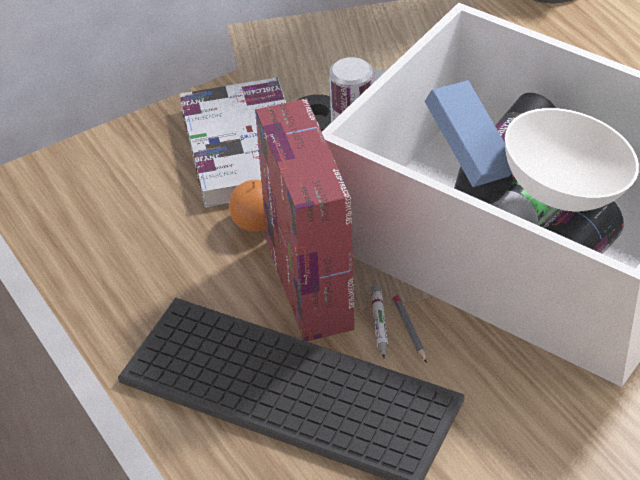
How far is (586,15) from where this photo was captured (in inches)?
81.19

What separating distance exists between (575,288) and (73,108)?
88.6cm

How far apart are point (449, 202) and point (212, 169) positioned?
37.1 cm

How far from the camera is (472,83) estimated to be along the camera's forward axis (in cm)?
186.4

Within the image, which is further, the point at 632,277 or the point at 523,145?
the point at 523,145

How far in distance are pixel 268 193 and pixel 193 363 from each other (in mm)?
211

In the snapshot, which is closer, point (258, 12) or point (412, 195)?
point (412, 195)

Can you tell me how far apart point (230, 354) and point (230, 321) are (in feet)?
0.16

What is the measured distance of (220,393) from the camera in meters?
1.58

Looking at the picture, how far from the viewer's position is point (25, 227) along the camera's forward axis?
179.8 cm

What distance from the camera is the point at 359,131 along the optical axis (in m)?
1.70

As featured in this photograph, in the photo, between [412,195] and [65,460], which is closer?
[65,460]

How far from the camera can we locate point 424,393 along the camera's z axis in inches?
61.81

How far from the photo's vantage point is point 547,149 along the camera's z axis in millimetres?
1691

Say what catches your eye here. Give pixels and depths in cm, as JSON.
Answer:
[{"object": "book", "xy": [226, 134], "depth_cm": 186.4}, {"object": "box", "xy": [306, 219], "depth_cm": 151.5}]

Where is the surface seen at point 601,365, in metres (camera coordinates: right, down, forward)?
(0.306, 0.136, 1.586)

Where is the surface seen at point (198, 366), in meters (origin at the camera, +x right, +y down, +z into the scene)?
(-0.134, 0.140, 1.612)

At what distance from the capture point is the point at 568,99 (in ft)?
5.84
